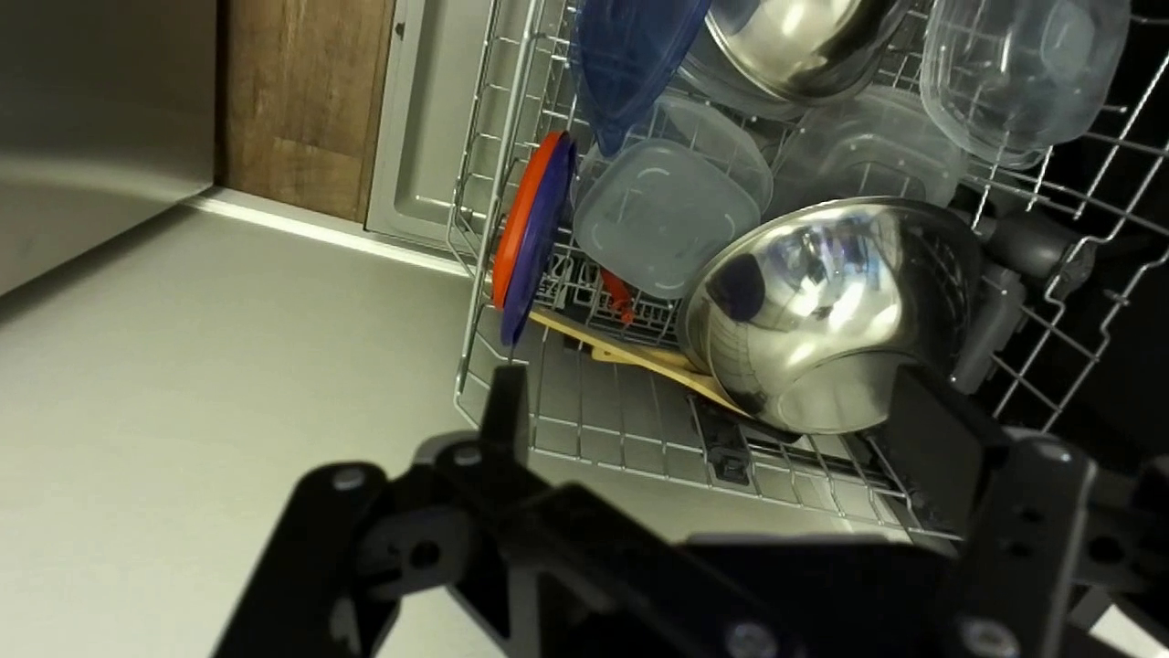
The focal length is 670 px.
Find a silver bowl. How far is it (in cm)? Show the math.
Location: (832, 312)
Endpoints: (725, 391), (960, 222)
Apparent span = √((960 − 725)² + (391 − 222)²) = 289 px
True span ≈ 25.9 cm
Depth = focal length × true span / apparent span = 670 × 25.9 / 289 = 60.0 cm
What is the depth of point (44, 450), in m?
0.587
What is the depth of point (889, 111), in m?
0.545
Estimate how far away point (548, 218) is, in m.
0.546
